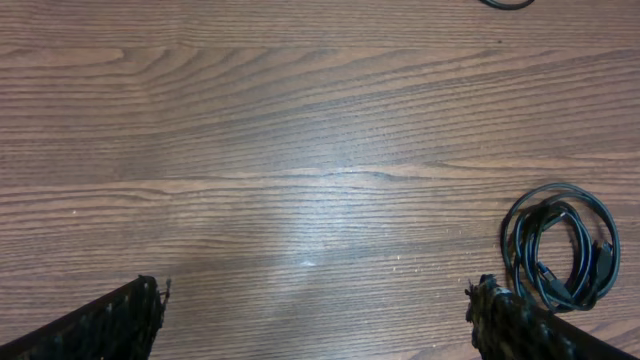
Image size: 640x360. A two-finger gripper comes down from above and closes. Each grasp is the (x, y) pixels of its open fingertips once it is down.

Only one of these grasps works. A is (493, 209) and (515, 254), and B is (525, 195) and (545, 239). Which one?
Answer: B

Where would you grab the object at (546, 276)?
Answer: [[565, 262], [572, 324]]

